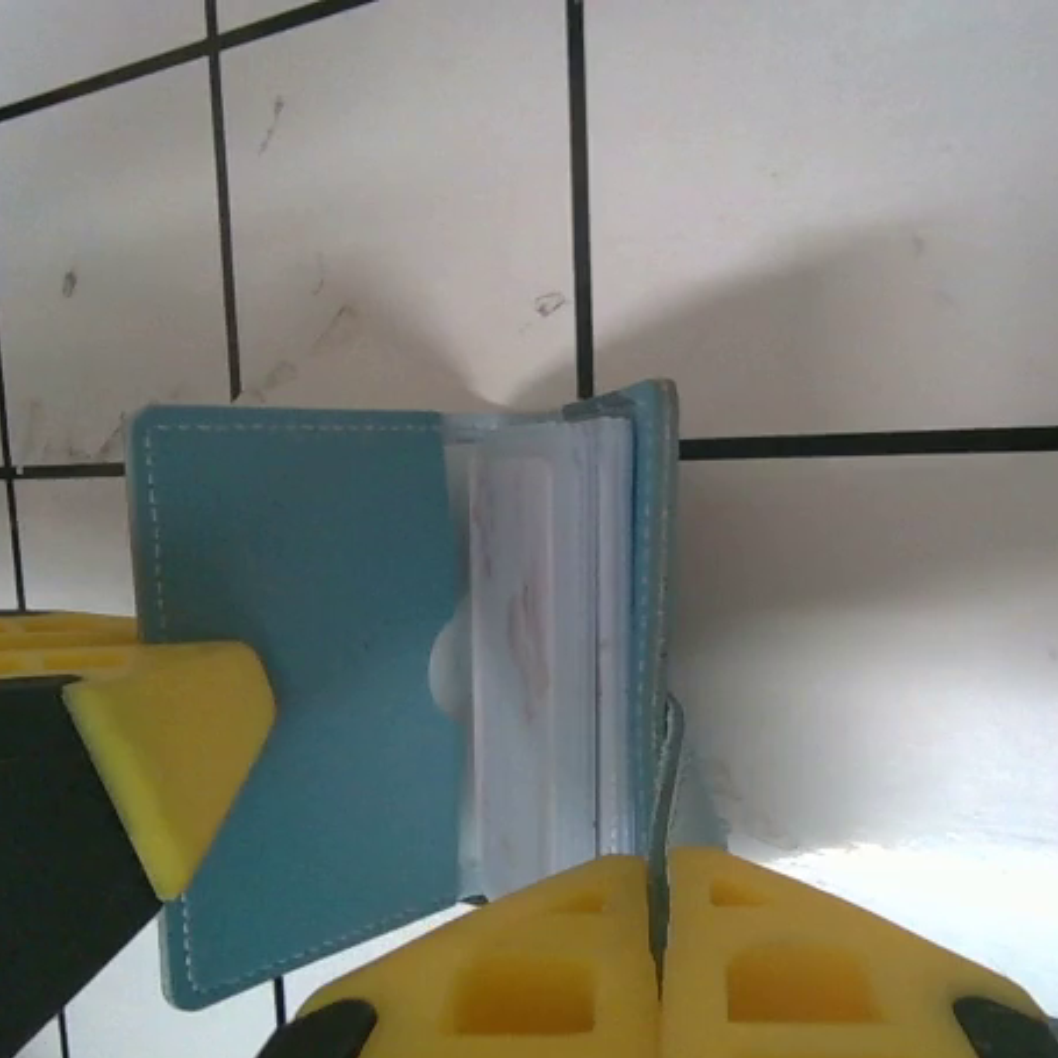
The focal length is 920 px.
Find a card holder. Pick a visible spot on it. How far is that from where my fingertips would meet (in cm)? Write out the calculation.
Where the fingertips would meet: pixel (659, 907), depth ≈ 9.3 cm
Card holder: pixel (301, 535), depth ≈ 16.0 cm
Forward = object depth − fingertip depth = 16.0 − 9.3 = 6.7 cm
Right of the fingertips ≈ -6.1 cm
Down from the fingertips ≈ -4.0 cm
Straight-line distance = √(forward² + right² + down²) = √(6.7² + (-6.1)² + (-4.0)²) = 9.9 cm
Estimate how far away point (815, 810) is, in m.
0.171
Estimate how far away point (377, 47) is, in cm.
19.7
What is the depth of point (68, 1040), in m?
0.292
